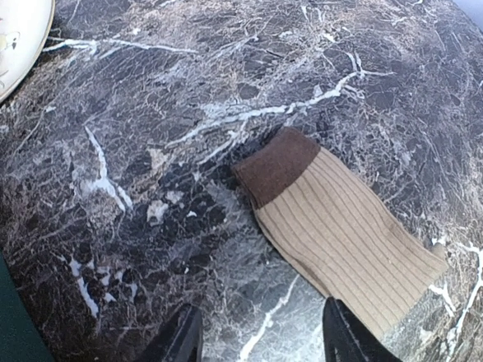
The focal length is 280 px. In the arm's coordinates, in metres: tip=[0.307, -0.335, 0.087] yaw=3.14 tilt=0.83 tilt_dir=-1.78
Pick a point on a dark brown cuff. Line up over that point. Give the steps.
Dark brown cuff: at (267, 172)
Spot straight below the gripper: (234, 297)
Offset right in the picture ≈ 0.018 m
Offset up in the picture ≈ 0.075 m
Picture right, in the arm's axes = (cos(yaw), sin(yaw)) = (cos(3.14), sin(3.14)) = (-1.000, 0.002)
Picture up, in the arm's axes = (-sin(yaw), cos(yaw)) = (-0.002, -1.000)
Move = offset right * picture right + offset up * picture up = 0.018 * (-1.000, 0.002) + 0.075 * (-0.002, -1.000) = (-0.018, -0.075) m
Target = tip + move = (0.307, -0.335) + (-0.018, -0.075) = (0.289, -0.410) m
Length of the move = sqrt((-0.018)^2 + (-0.075)^2) = 0.077 m
Lined up already (within 0.02 m)? 0.077 >= 0.02, so no
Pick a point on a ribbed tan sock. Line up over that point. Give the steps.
Ribbed tan sock: at (327, 224)
Spot straight below the gripper: (234, 297)
Offset right in the picture ≈ 0.061 m
Offset up in the picture ≈ 0.045 m
Picture right, in the arm's axes = (cos(yaw), sin(yaw)) = (cos(3.14), sin(3.14)) = (-1.000, 0.002)
Picture up, in the arm's axes = (-sin(yaw), cos(yaw)) = (-0.002, -1.000)
Move = offset right * picture right + offset up * picture up = 0.061 * (-1.000, 0.002) + 0.045 * (-0.002, -1.000) = (-0.061, -0.045) m
Target = tip + move = (0.307, -0.335) + (-0.061, -0.045) = (0.246, -0.380) m
Length of the move = sqrt((-0.061)^2 + (-0.045)^2) = 0.076 m
Lined up already (within 0.02 m)? 0.076 >= 0.02, so no
